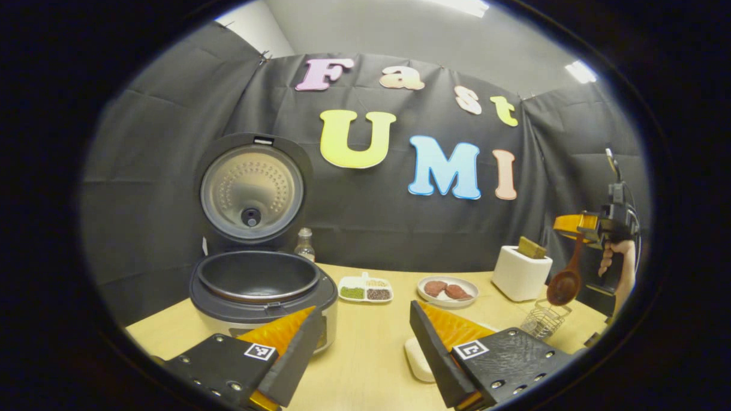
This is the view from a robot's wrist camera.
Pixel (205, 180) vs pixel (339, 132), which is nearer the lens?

Between pixel (205, 180) and pixel (339, 132), the one more in the foreground is pixel (205, 180).

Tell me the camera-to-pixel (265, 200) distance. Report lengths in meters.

Pixel (265, 200) sits 0.366 metres from the camera.

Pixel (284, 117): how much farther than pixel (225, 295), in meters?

Pixel (284, 117) is farther from the camera than pixel (225, 295) by 0.633 metres.

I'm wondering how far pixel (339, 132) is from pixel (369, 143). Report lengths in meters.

Between pixel (369, 143) and pixel (339, 132), the distance is 0.150 metres.

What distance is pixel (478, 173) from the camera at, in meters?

Pixel (478, 173) is at a depth of 0.837 metres.

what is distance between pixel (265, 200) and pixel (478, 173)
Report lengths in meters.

The real-world distance between pixel (265, 200) and pixel (478, 173) is approximately 0.930 metres.

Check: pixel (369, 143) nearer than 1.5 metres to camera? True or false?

true

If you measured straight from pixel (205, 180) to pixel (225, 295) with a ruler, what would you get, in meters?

The segment joining pixel (205, 180) and pixel (225, 295) has a length of 0.234 metres.

